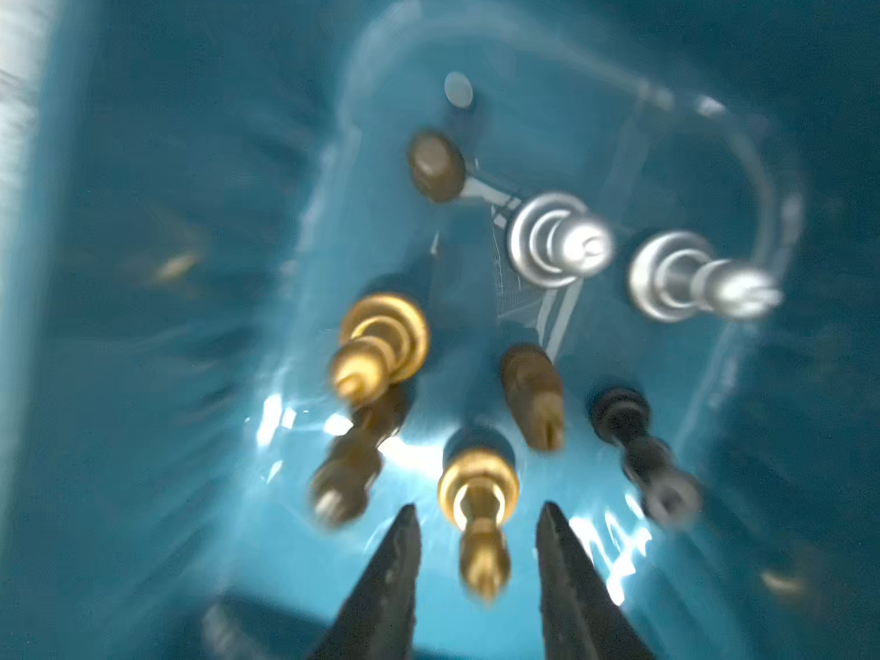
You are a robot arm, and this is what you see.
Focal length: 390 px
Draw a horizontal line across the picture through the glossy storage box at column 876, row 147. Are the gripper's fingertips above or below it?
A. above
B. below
B. below

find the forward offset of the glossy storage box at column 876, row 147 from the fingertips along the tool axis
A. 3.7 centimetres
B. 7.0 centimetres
A. 3.7 centimetres

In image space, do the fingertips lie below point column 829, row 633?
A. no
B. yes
A. no

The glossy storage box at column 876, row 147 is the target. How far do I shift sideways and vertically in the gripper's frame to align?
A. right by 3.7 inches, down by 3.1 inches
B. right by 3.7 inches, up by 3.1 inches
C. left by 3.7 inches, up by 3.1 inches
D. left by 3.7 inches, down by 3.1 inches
B. right by 3.7 inches, up by 3.1 inches

